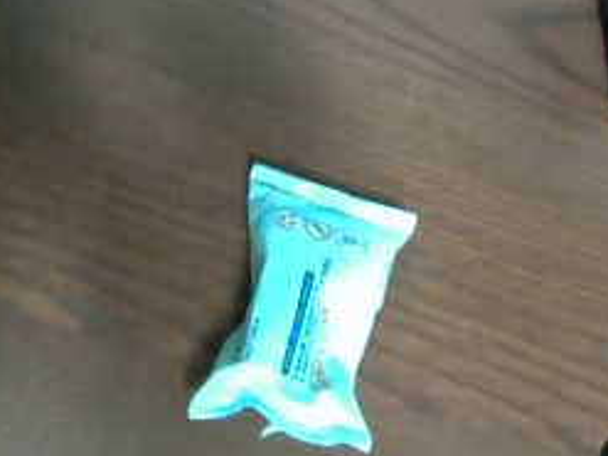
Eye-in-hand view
> What distance is the point at (222, 383) from the camera at? Roughly is fine. Spell it out.
thirty-five centimetres
> What distance is the point at (340, 289) from the camera at? Roughly is fine. Spell it out.
thirty-eight centimetres
> What distance is the small teal packet @ (306, 306) from the camera at? Roughly is fine. Spell it out.
thirty-six centimetres
> What distance is the point at (577, 48) from the camera at? Roughly is fine. Spell it out.
fifty-one centimetres
> What distance is the point at (547, 16) from the camera at? Roughly is fine. Spell it out.
fifty-one centimetres
